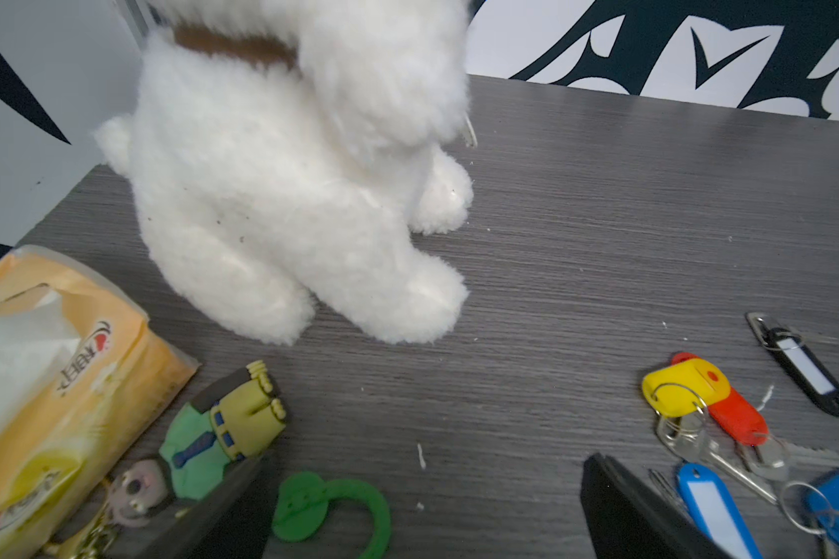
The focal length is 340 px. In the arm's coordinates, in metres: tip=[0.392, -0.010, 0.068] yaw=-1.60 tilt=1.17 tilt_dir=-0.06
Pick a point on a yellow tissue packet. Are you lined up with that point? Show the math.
Yellow tissue packet: pixel (38, 405)
Where the gripper would land, going straight down: (410, 512)
Error right in the picture ≈ -0.133 m
Error up in the picture ≈ 0.023 m
Picture right, in the arm's axes = (cos(yaw), sin(yaw)) = (cos(-1.60), sin(-1.60)) = (-0.029, -1.000)
Picture up, in the arm's axes = (-sin(yaw), cos(yaw)) = (1.000, -0.029)
Move = error right · picture right + error up · picture up = -0.133 · (-0.029, -1.000) + 0.023 · (1.000, -0.029) = (0.027, 0.132) m
Target = tip + move = (0.392, -0.010) + (0.027, 0.132) = (0.419, 0.122) m
Length of the move = √(0.027² + 0.132²) = 0.135 m
Lined up (within 0.02 m)? 0.135 ≥ 0.02, so no
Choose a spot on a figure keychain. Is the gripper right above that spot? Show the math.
Figure keychain: pixel (215, 430)
Where the gripper would land, going straight down: (410, 512)
Error right in the picture ≈ -0.078 m
Error up in the picture ≈ 0.022 m
Picture right, in the arm's axes = (cos(yaw), sin(yaw)) = (cos(-1.60), sin(-1.60)) = (-0.029, -1.000)
Picture up, in the arm's axes = (-sin(yaw), cos(yaw)) = (1.000, -0.029)
Move = error right · picture right + error up · picture up = -0.078 · (-0.029, -1.000) + 0.022 · (1.000, -0.029) = (0.024, 0.077) m
Target = tip + move = (0.392, -0.010) + (0.024, 0.077) = (0.416, 0.067) m
Length of the move = √(0.024² + 0.077²) = 0.081 m
Lined up (within 0.02 m)? 0.081 ≥ 0.02, so no
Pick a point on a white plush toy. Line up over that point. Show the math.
White plush toy: pixel (287, 181)
Where the gripper would land, going straight down: (410, 512)
Error right in the picture ≈ -0.048 m
Error up in the picture ≈ 0.075 m
Picture right, in the arm's axes = (cos(yaw), sin(yaw)) = (cos(-1.60), sin(-1.60)) = (-0.029, -1.000)
Picture up, in the arm's axes = (-sin(yaw), cos(yaw)) = (1.000, -0.029)
Move = error right · picture right + error up · picture up = -0.048 · (-0.029, -1.000) + 0.075 · (1.000, -0.029) = (0.076, 0.046) m
Target = tip + move = (0.392, -0.010) + (0.076, 0.046) = (0.468, 0.036) m
Length of the move = √(0.076² + 0.046²) = 0.089 m
Lined up before moving (within 0.02 m)? 0.089 ≥ 0.02, so no
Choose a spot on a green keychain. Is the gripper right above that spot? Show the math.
Green keychain: pixel (301, 507)
Where the gripper would land, going straight down: (410, 512)
Error right in the picture ≈ -0.043 m
Error up in the picture ≈ 0.000 m
Picture right, in the arm's axes = (cos(yaw), sin(yaw)) = (cos(-1.60), sin(-1.60)) = (-0.029, -1.000)
Picture up, in the arm's axes = (-sin(yaw), cos(yaw)) = (1.000, -0.029)
Move = error right · picture right + error up · picture up = -0.043 · (-0.029, -1.000) + 0.000 · (1.000, -0.029) = (0.001, 0.043) m
Target = tip + move = (0.392, -0.010) + (0.001, 0.043) = (0.393, 0.033) m
Length of the move = √(0.001² + 0.043²) = 0.043 m
Lined up (within 0.02 m)? 0.043 ≥ 0.02, so no
